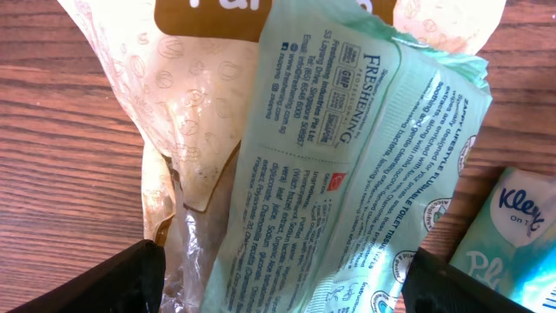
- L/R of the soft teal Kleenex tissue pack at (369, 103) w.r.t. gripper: right
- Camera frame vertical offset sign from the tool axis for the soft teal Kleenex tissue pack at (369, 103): up
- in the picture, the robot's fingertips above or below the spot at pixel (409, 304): above
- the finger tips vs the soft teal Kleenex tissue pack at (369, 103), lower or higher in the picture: lower
